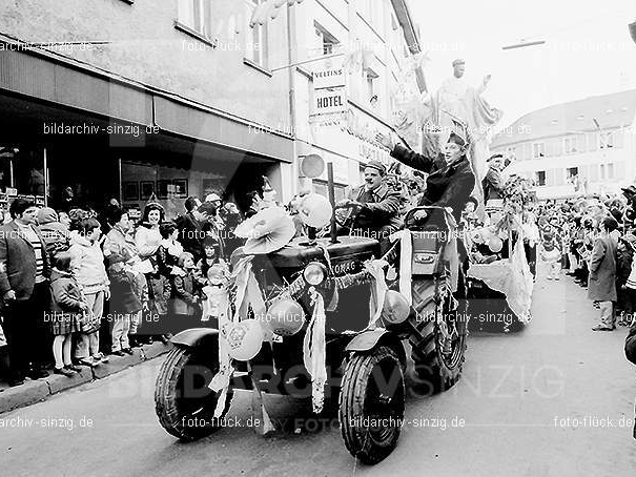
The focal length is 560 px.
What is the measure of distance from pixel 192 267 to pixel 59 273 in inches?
87.0

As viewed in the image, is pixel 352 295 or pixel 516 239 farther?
pixel 516 239

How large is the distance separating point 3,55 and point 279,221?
14.3 ft

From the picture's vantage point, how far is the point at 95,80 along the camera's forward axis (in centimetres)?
743

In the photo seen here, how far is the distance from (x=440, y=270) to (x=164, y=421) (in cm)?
276

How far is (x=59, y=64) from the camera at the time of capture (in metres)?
6.90

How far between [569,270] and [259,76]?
11.0 metres

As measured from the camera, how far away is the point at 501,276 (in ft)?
25.6

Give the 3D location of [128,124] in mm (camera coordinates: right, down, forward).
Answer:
(-2739, -1652, 8249)

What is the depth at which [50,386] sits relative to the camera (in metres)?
5.69

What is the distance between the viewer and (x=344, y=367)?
159 inches

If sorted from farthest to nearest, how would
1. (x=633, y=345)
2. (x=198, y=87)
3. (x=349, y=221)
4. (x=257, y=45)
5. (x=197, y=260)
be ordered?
(x=257, y=45) → (x=198, y=87) → (x=197, y=260) → (x=349, y=221) → (x=633, y=345)

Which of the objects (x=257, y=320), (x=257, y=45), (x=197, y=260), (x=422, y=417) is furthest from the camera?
(x=257, y=45)

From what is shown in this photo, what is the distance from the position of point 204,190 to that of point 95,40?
14.8 ft

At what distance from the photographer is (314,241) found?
4218 mm

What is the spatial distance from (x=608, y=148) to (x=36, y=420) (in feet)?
167

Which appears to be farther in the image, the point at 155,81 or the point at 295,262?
the point at 155,81

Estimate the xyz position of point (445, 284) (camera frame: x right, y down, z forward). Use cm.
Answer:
(122, 44, 534)

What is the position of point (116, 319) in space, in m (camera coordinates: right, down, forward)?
(-2.45, 0.99, 6.92)

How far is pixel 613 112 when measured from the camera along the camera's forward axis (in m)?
49.4

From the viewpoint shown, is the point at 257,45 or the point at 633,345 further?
the point at 257,45

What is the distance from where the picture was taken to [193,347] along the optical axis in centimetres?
408

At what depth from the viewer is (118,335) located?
696 centimetres
